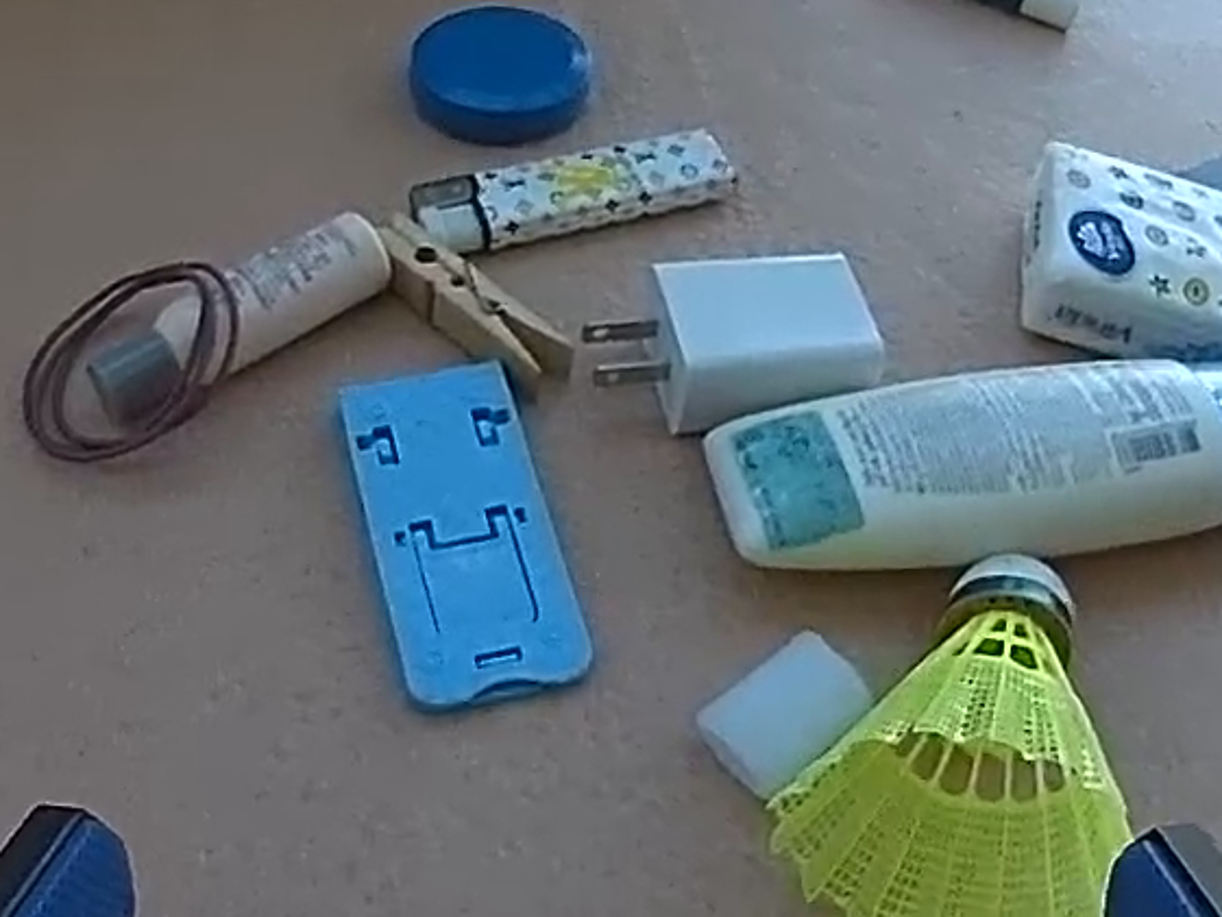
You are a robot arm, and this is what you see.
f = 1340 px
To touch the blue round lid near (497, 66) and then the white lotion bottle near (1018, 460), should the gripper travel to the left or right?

right

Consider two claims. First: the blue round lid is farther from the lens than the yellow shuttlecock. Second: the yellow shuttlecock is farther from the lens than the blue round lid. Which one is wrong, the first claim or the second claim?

the second claim

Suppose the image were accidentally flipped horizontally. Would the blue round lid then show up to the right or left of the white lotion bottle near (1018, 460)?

right

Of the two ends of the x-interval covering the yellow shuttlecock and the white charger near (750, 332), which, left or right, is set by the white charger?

left

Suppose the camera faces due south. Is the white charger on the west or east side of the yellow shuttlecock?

east

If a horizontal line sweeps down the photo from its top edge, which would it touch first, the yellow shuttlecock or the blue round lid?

the blue round lid

